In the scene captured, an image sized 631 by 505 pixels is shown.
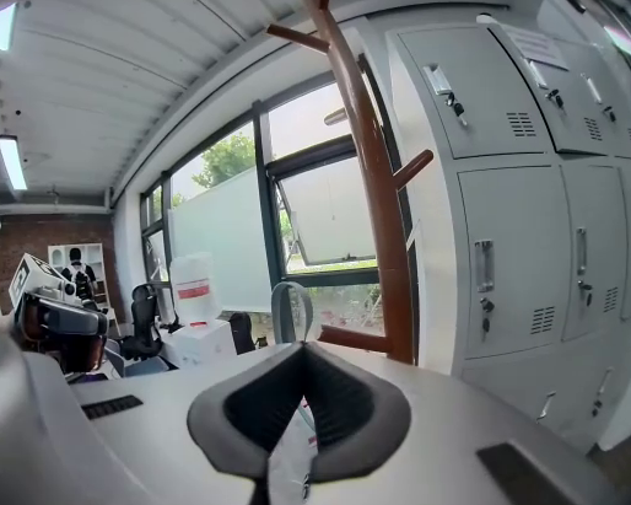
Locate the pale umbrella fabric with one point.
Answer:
[292, 450]

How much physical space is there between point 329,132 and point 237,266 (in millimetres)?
1376

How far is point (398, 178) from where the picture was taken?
0.20 metres

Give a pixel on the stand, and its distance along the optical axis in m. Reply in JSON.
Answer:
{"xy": [370, 178], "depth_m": 0.189}

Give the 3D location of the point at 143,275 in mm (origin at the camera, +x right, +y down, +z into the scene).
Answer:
(-2848, 398, 2351)

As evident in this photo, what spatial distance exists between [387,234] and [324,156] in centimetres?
121.2

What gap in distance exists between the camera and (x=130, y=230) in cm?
222.9

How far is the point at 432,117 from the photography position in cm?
33.8

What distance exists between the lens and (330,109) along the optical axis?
125.1cm

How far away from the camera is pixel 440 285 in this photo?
1.672 ft

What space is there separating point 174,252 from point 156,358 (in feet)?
4.29

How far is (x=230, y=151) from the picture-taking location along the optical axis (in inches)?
63.61

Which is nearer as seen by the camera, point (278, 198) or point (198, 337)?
point (198, 337)

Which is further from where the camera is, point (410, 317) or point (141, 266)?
point (141, 266)

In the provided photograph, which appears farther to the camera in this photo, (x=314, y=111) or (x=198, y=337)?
(x=314, y=111)

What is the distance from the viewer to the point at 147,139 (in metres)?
1.54

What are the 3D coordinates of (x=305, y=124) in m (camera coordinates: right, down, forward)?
(-0.073, -1.052, 1.346)

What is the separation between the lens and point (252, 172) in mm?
1477

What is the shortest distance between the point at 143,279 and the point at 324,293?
10.057 feet
